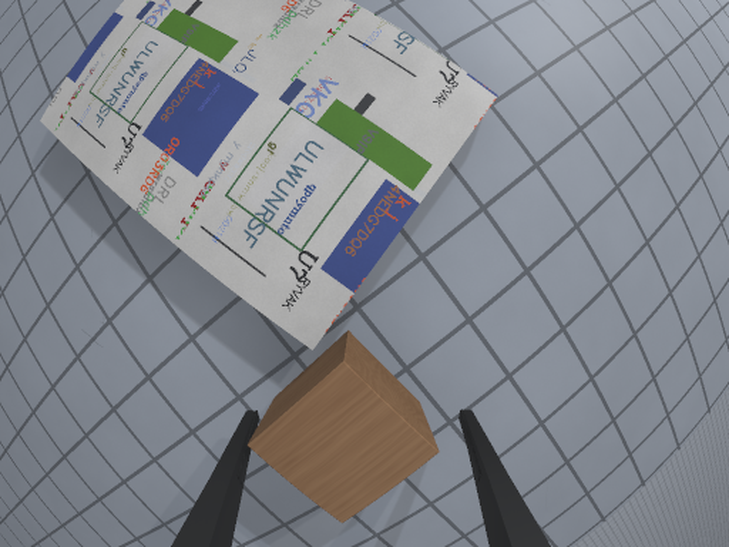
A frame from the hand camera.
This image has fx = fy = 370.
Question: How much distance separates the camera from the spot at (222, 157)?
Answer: Approx. 13.6 centimetres.

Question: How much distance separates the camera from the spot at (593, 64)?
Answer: Approx. 15.2 centimetres.

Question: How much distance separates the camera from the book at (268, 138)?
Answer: Approx. 13.6 centimetres.

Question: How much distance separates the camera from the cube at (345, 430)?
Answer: Approx. 11.4 centimetres.

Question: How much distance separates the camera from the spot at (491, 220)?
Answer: Approx. 15.7 centimetres.

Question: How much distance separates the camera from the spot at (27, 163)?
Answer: Approx. 15.1 centimetres.

